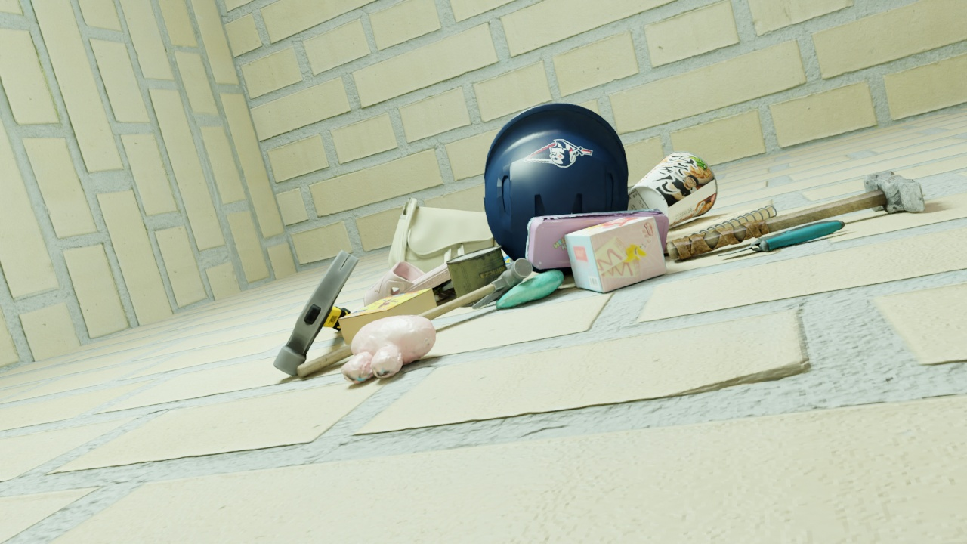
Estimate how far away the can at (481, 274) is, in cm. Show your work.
Edges: (451, 283), (509, 258)
Real size across the line of sight ≈ 9.8 cm
Apparent size = √((509 - 451)² + (283 - 258)²) = 63 px
Focal length ≈ 690 px
Distance = focal length · real size / apparent size = 690 · 9.8 / 63 = 107.3 cm
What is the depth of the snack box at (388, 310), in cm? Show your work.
Edges: (340, 331), (433, 292)
Real size across the line of sight ≈ 15.0 cm
Apparent size = √((433 - 340)² + (331 - 292)²) = 101 px
Distance = focal length · real size / apparent size = 690 · 15.0 / 101 = 102.5 cm
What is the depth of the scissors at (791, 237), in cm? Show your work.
Edges: (751, 248), (843, 223)
Real size across the line of sight ≈ 12.2 cm
Apparent size = √((843 - 751)² + (248 - 223)²) = 95 px
Distance = focal length · real size / apparent size = 690 · 12.2 / 95 = 88.6 cm
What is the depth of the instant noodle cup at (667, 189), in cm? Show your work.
Edges: (628, 190), (717, 190)
Real size across the line of sight ≈ 15.3 cm
Apparent size = 717 - 628 = 89 px
Distance = focal length · real size / apparent size = 690 · 15.3 / 89 = 118.6 cm
